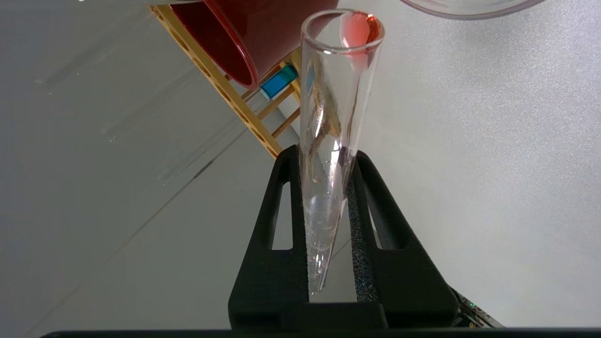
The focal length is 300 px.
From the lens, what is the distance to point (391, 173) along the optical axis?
1.233 feet

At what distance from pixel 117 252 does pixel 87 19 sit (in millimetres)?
370

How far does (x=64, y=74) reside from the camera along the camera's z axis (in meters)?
0.412

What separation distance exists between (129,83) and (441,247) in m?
0.524

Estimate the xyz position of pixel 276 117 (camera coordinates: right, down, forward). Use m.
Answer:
(-0.041, -0.094, 0.583)

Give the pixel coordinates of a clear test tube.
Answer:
(328, 141)

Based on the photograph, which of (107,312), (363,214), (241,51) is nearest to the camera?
(363,214)

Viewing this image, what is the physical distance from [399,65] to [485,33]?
71 mm

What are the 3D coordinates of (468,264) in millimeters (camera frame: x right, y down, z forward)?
(231, 132, 407)

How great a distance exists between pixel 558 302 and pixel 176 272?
580mm

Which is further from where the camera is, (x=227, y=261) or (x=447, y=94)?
(x=227, y=261)

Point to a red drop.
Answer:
(359,28)

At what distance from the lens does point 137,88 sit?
1.503 ft

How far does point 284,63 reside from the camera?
329 millimetres

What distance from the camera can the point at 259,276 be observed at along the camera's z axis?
0.075 m

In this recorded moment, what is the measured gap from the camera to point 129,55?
1.434 ft

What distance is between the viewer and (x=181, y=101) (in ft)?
1.618

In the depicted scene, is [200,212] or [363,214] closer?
[363,214]

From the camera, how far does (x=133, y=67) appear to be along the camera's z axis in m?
0.445

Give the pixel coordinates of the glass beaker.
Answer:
[470, 5]
